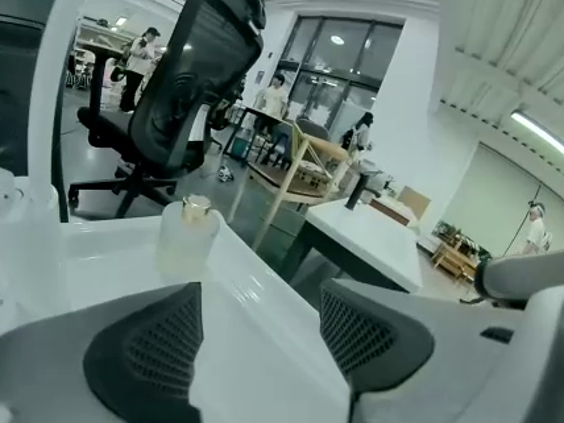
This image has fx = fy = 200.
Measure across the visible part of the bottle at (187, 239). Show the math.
True size: about 6.3 cm
Edge pixels: (159, 235), (213, 243)
Apparent size = sqrt((213 - 159)^2 + (243 - 235)^2) = 55 px
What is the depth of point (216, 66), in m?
0.705
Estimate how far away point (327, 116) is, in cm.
498.8
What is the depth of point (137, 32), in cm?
354.3
